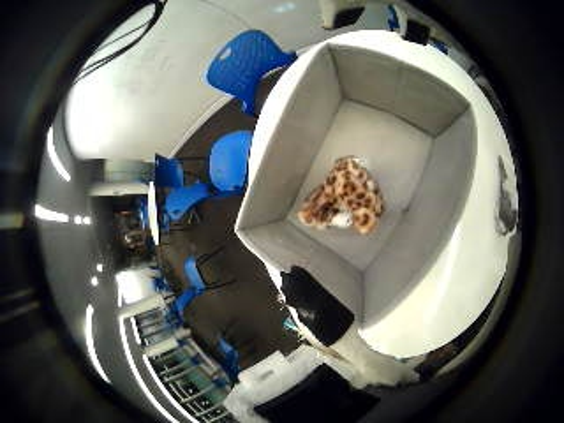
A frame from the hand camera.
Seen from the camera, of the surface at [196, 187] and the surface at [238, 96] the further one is the surface at [196, 187].
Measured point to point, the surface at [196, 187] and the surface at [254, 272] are 1.16 metres apart.
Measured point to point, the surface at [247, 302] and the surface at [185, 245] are 1.94 metres apart.
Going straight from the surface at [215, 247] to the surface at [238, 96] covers 1.94 metres.
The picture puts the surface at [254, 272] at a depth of 1.50 metres.
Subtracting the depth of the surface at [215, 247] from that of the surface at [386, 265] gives -1.72 metres.
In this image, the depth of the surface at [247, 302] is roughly 1.62 metres.
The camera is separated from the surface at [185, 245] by 2.52 metres.
